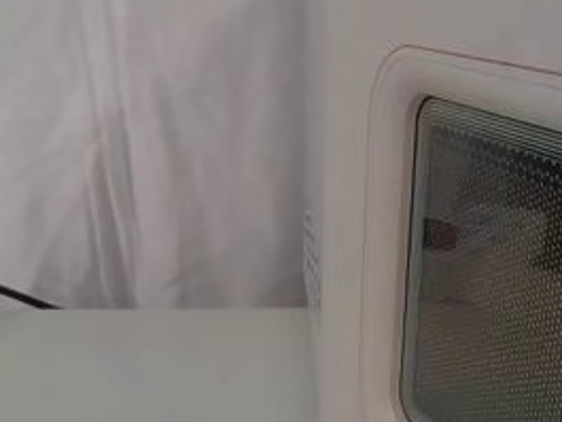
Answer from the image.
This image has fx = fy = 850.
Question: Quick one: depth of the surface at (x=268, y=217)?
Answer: 69.0 centimeters

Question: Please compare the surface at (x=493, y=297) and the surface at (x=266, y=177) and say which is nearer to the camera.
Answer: the surface at (x=493, y=297)

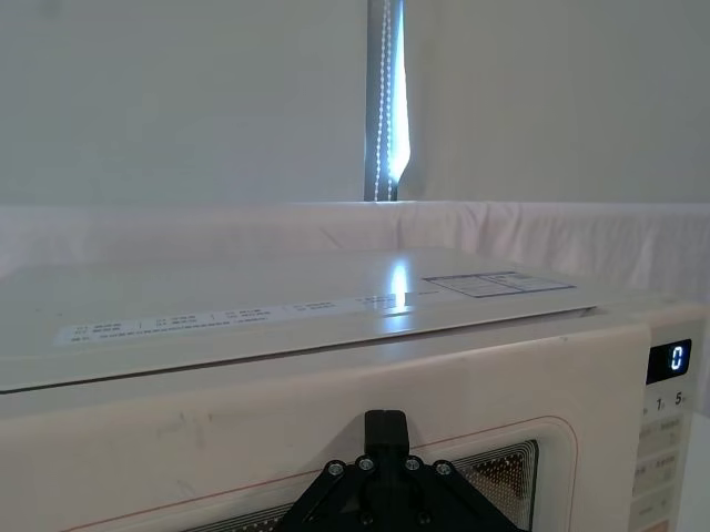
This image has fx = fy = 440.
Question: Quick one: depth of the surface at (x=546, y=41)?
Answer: 85.7 centimeters

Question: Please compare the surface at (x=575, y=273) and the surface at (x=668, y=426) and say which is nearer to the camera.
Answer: the surface at (x=668, y=426)

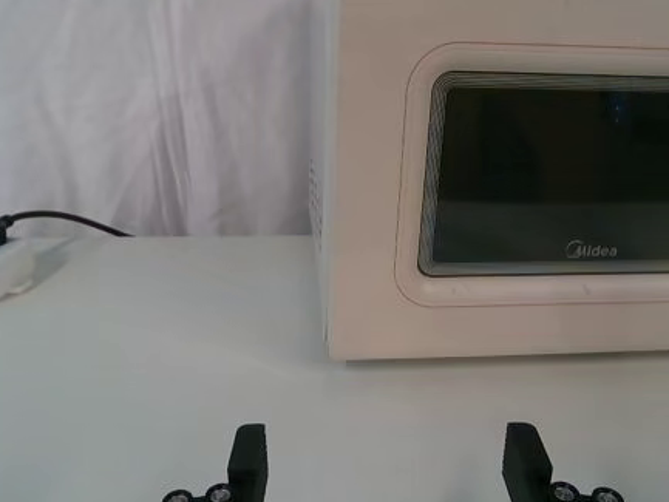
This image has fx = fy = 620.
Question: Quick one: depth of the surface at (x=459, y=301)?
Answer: 38.2 centimeters

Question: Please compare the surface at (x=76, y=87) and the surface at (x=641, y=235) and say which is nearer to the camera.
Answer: the surface at (x=641, y=235)

